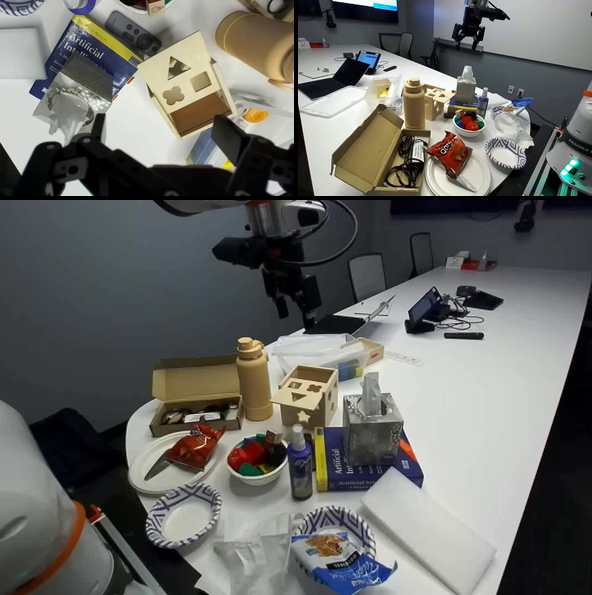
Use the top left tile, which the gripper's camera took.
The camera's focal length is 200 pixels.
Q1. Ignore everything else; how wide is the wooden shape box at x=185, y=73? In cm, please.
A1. Just about 13.7 centimeters.

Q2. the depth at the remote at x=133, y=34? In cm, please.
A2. The depth is 46.8 centimeters.

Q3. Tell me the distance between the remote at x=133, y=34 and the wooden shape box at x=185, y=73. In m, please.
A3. The distance is about 0.160 meters.

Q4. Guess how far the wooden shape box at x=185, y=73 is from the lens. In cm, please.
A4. Around 39.2 centimeters.

